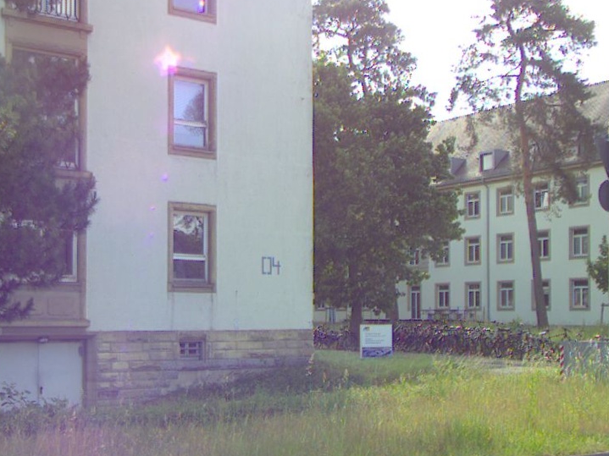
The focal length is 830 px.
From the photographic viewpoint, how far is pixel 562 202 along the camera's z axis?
64895mm

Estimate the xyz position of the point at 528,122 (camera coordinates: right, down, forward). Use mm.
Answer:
(13529, -6270, 56960)

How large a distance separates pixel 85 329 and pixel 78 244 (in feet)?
6.71

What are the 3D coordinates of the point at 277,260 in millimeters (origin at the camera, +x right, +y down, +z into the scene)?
(-835, 895, 23843)

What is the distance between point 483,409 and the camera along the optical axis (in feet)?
31.6

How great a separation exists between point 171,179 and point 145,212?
1.19 m

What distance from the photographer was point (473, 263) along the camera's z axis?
7017 centimetres

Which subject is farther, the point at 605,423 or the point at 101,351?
the point at 101,351

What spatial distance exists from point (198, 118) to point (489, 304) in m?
49.9

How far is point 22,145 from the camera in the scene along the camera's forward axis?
9.84m

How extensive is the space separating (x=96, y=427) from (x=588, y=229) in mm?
59408

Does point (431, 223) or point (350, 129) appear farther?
point (350, 129)

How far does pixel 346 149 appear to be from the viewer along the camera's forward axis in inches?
1440

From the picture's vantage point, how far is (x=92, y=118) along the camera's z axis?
20216mm

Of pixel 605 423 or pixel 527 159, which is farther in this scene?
pixel 527 159

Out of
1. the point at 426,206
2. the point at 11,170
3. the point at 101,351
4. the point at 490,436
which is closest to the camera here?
the point at 490,436

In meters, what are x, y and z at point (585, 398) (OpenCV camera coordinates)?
(3.29, 2.00, 10.77)

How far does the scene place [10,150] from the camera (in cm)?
986

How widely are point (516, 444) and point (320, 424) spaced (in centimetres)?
200

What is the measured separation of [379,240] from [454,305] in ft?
101

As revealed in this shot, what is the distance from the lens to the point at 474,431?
8.68m

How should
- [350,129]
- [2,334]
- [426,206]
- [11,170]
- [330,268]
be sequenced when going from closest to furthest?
[11,170]
[2,334]
[426,206]
[330,268]
[350,129]

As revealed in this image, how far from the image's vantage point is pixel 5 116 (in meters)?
8.51
